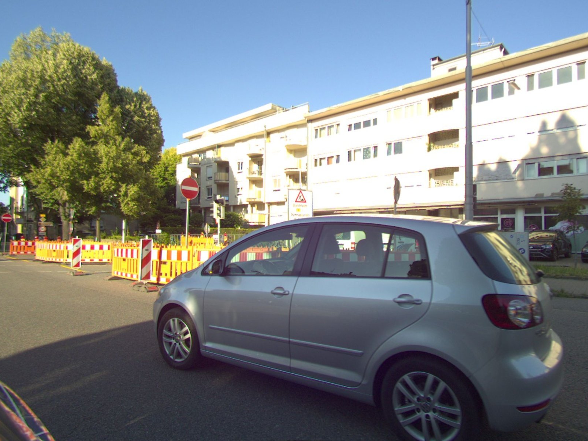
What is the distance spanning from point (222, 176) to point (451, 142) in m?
27.3

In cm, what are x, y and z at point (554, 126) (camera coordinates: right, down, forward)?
(1637, -574, 2267)

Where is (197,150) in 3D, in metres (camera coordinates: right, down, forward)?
(-13.27, -9.45, 50.93)

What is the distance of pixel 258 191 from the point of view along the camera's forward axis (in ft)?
142

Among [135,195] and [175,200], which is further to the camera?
[175,200]

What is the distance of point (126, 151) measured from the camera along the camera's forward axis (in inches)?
1199

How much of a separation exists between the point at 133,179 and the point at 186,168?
24.6 metres

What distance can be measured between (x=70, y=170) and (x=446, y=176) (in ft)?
90.1

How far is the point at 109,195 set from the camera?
29.0m

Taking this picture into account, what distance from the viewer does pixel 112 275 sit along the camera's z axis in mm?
13691

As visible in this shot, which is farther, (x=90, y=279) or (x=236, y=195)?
(x=236, y=195)

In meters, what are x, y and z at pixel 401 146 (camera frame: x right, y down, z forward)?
(9.82, -6.58, 33.23)

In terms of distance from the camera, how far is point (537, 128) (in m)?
23.2

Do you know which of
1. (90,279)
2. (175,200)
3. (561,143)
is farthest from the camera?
(175,200)

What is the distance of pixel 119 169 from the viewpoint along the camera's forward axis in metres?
28.2

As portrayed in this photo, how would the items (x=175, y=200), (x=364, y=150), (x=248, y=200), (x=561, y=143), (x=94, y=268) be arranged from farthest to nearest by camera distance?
(x=175, y=200) → (x=248, y=200) → (x=364, y=150) → (x=561, y=143) → (x=94, y=268)

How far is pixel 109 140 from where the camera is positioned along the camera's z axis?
3011cm

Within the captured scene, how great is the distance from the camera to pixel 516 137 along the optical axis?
24.0 m

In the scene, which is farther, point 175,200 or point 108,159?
point 175,200

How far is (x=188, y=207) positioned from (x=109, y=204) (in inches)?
820

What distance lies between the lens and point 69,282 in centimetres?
1124

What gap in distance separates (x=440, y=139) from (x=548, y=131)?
748 centimetres

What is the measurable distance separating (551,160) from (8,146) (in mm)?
39021
